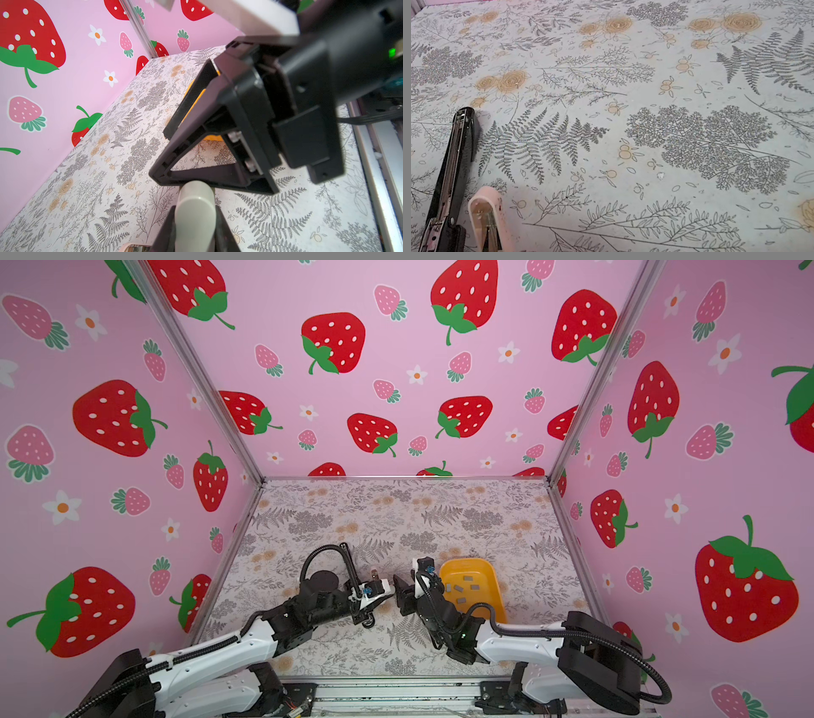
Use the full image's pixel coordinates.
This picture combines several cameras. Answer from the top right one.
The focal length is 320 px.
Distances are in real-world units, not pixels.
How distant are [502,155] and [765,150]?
24.1cm

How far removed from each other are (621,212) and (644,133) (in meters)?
0.086

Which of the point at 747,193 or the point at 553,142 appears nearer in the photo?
the point at 747,193

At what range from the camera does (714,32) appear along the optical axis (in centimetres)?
43.7

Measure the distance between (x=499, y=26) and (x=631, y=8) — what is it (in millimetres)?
228

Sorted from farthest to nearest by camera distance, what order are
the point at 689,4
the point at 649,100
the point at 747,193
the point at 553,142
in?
the point at 689,4 > the point at 649,100 > the point at 553,142 > the point at 747,193

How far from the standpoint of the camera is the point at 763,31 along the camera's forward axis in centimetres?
42.3

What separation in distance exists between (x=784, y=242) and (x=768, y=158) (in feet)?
0.224

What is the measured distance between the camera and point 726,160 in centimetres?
31.3

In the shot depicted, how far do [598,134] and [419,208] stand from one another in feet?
0.669

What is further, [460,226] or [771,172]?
[771,172]

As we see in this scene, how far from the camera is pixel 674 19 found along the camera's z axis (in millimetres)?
465

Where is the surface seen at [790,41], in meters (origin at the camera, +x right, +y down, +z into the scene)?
(0.179, -0.086, 0.406)

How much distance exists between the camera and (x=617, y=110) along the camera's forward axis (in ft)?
1.197

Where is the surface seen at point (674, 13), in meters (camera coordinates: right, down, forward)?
(0.079, -0.147, 0.478)

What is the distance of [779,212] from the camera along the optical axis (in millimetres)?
279

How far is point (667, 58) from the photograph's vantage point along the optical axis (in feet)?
1.361

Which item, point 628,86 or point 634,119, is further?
point 628,86

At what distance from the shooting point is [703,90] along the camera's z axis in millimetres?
371

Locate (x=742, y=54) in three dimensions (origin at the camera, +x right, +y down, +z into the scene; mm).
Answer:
(134, -76, 403)

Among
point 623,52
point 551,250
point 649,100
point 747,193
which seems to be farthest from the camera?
point 623,52

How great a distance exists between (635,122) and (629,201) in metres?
0.087

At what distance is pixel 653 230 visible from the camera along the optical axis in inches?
10.81
